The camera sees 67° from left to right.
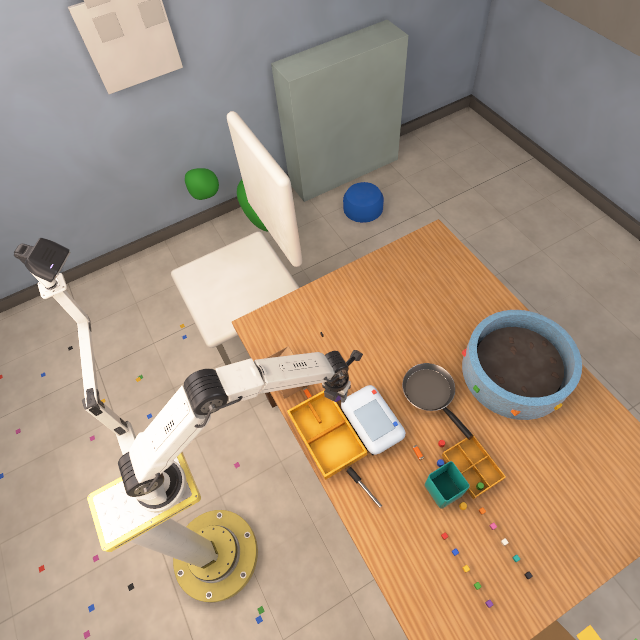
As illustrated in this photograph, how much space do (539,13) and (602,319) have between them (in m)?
1.802

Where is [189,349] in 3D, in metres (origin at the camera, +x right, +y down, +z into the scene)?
(-0.723, 0.163, 2.691)

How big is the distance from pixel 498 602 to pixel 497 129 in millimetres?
3143

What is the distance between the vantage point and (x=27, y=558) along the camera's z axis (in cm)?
217.1

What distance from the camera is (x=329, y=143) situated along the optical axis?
297.1cm

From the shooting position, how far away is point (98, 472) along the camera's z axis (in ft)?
7.733

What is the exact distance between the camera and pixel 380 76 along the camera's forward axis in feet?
9.159

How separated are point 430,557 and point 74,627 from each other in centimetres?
157.8

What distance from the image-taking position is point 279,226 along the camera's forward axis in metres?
1.922

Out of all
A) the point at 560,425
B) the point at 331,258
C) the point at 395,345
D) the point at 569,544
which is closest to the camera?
the point at 569,544

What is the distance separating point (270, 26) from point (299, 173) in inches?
32.26

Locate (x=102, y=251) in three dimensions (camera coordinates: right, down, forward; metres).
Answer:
(-1.336, -0.421, 2.985)

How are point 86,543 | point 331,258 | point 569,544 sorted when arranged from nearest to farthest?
point 569,544
point 86,543
point 331,258

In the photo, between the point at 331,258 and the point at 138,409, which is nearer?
the point at 138,409

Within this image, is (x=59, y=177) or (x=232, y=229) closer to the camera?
(x=59, y=177)

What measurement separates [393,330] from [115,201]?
1867 mm

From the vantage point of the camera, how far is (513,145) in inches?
133.81

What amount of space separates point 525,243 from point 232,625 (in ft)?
8.280

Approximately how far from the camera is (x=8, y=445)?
2461 millimetres

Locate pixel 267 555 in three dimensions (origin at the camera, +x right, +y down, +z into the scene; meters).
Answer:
(-0.228, 1.024, 2.113)

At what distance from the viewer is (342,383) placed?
124.3 cm

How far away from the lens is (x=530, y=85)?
3104 millimetres
